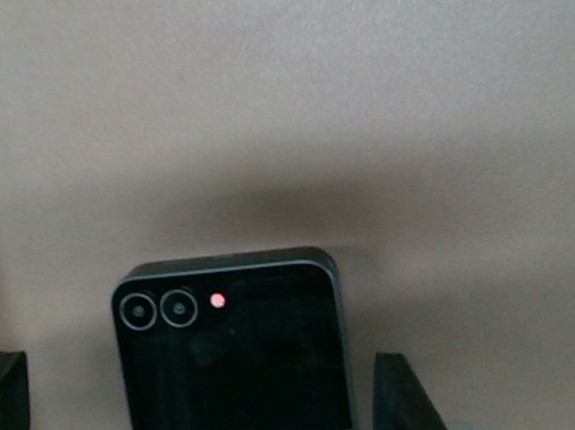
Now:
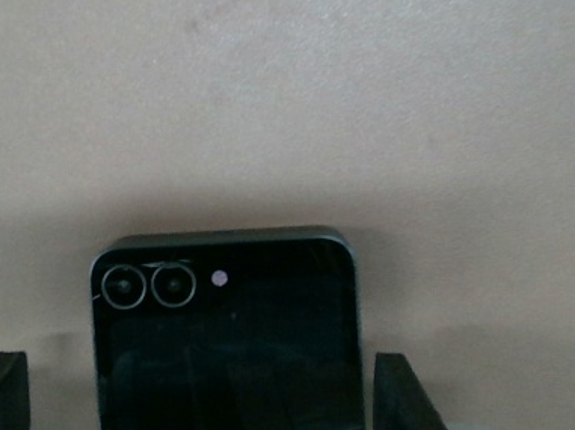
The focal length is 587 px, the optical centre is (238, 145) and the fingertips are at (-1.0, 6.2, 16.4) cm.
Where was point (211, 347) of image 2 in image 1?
[215, 357]
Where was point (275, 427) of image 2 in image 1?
out of view
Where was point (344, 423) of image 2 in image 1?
out of view
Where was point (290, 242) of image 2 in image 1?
[275, 267]
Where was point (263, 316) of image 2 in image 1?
[257, 331]
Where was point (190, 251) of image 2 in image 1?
[191, 279]
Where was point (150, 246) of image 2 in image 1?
[157, 276]
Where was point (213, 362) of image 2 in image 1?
[218, 370]
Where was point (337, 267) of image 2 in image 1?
[318, 288]
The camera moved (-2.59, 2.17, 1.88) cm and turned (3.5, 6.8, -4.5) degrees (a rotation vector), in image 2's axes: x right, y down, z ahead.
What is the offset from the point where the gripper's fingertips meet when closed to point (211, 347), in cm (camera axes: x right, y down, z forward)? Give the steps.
Same point in image 1: (215, 357)
Lens distortion: small
Without the rotation = (215, 357) rotated by (-3.5, -6.8, 4.5) degrees = (124, 396)
Shift in x = 124 - 211 = -87 px
Pixels from centre = 124 - 238 = -114 px
Depth = (focal length * move right - pixels from centre * move ahead) / shift = (587 * (-2.59) - (-114) * 1.88) / (-87) = (-1520.33 - (-214.32)) / (-87) = -1306.01 / (-87) = 15.0 cm
Right of the camera = (x - centre x) * depth / focal length = (211 - 238) * 15.0 / 587 = -0.7 cm
Down from the camera = (y - centre y) * depth / focal length = (347 - 145) * 15.0 / 587 = 5.2 cm
Offset = (right, down, depth) - fingertips = (-0.7, 5.2, 15.0) - (-1.0, 6.2, 16.4) = (0.3, -1.0, -1.4) cm
Would the fingertips close on that exact spot? maybe
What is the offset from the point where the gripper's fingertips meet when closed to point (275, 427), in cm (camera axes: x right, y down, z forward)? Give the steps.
Same point in image 1: out of view, so can't triangulate
Depth ~ 15.2 cm
Right of the camera = (x - centre x) * depth / focal length = (275 - 238) * 15.2 / 587 = 1.0 cm
Down from the camera = (y - centre y) * depth / focal length = (427 - 145) * 15.2 / 587 = 7.3 cm
Offset = (right, down, depth) - fingertips = (1.0, 7.3, 15.2) - (-1.0, 6.2, 16.4) = (2.0, 1.1, -1.2) cm
Would the fingertips close on that exact spot? maybe
